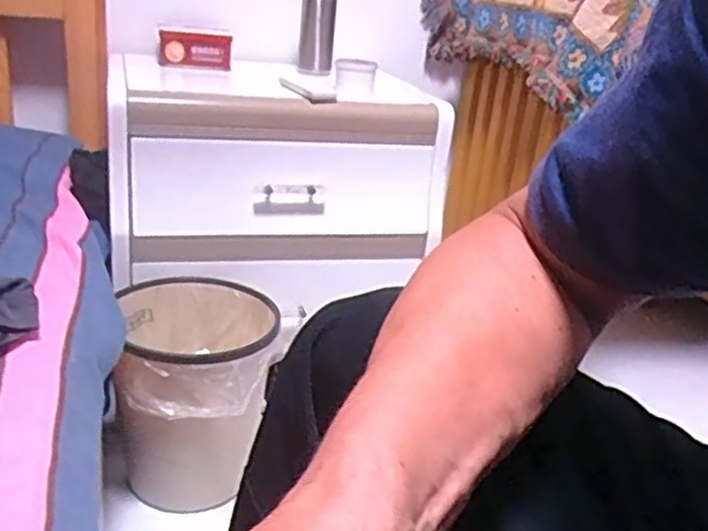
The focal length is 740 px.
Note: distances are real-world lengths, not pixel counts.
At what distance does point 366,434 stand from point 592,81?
0.902 meters

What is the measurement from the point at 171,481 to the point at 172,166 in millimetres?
427

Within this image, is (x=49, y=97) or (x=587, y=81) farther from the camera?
(x=49, y=97)

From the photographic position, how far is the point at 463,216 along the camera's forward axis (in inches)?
58.66

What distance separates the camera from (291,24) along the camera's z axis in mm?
1471

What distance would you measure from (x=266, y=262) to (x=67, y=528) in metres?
0.638

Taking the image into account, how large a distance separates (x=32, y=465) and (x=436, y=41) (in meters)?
1.164

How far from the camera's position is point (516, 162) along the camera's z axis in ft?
4.461

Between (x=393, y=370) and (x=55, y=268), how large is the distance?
660 millimetres

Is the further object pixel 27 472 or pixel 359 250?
pixel 359 250

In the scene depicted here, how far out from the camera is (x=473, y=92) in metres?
1.438

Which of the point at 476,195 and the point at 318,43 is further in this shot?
the point at 476,195

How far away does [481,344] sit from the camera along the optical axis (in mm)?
322

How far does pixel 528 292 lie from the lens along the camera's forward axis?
0.354m

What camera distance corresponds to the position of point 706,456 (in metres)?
0.447

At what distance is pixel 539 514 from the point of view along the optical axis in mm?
451

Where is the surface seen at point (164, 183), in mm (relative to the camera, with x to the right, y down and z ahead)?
(-263, -114, 1014)

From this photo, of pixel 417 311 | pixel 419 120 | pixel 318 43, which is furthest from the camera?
pixel 318 43

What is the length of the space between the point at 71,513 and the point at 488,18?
111.0 centimetres

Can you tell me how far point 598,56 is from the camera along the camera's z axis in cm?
102.1

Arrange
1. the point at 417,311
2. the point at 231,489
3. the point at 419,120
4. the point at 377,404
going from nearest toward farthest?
the point at 377,404 < the point at 417,311 < the point at 231,489 < the point at 419,120

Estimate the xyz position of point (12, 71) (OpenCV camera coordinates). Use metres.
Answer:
(-0.542, -0.308, 1.159)

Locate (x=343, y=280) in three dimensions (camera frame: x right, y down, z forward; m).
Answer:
(-0.017, 0.024, 1.153)
